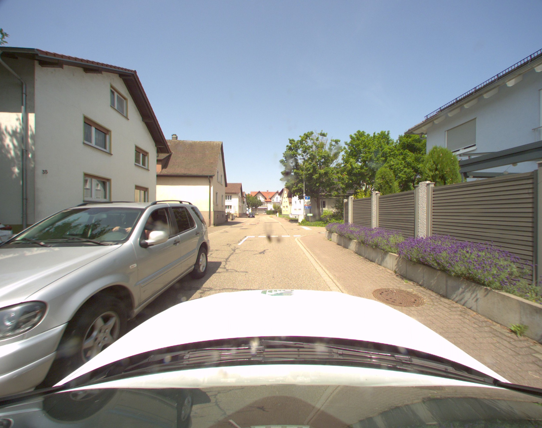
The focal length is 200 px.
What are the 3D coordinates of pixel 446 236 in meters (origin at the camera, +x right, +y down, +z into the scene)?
(3.30, 0.44, 3.89)

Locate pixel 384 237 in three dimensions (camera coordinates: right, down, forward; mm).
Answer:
(2883, 636, 5317)

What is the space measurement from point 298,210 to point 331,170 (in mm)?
14817

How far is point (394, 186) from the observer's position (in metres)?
6.93

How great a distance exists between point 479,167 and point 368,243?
312 cm

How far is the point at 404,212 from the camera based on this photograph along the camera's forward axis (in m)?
5.55

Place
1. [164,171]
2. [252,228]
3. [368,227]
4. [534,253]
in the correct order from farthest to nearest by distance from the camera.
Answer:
[164,171] > [252,228] > [368,227] > [534,253]

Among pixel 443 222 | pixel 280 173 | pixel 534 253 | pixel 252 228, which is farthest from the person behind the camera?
pixel 280 173

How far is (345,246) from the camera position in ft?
26.6

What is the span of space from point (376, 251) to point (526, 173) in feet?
11.0

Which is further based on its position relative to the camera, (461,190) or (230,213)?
(230,213)

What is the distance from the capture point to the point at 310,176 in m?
22.5

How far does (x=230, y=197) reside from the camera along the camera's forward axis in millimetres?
51360

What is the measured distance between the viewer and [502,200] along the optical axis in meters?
3.15

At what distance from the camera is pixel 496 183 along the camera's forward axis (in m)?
3.25

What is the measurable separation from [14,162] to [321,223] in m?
21.1

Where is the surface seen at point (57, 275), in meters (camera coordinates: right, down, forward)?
(-1.97, 0.56, 1.83)

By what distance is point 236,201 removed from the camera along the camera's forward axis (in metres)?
51.0

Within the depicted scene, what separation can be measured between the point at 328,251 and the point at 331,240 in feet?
8.88

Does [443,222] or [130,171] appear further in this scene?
[130,171]

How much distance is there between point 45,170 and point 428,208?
13.0 metres

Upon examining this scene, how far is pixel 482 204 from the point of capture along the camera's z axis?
11.3ft

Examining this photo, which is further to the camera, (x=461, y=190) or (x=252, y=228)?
(x=252, y=228)
